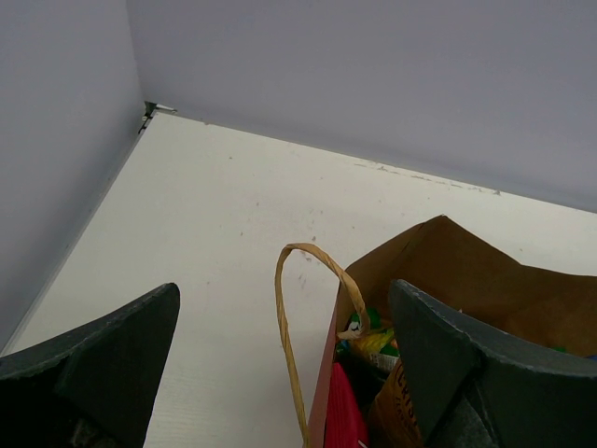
Q: what is the distance from camera to the spot at pixel x=186, y=262 minus the distance to the spot at pixel x=465, y=361
I need it in cm.
A: 40.0 cm
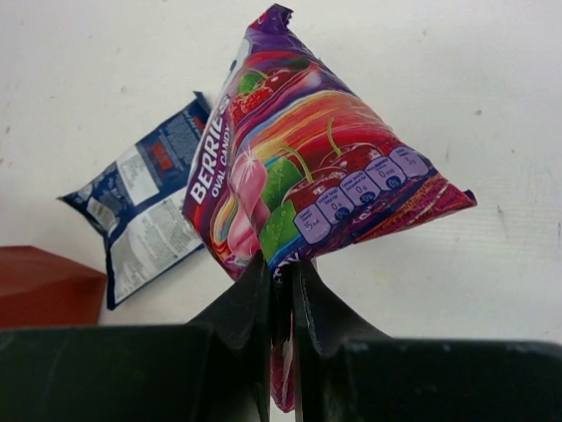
Q: what is the distance from camera to the spot at pixel x=501, y=43 minus the distance to the spot at pixel x=262, y=329
I need it in cm.
A: 23.4 cm
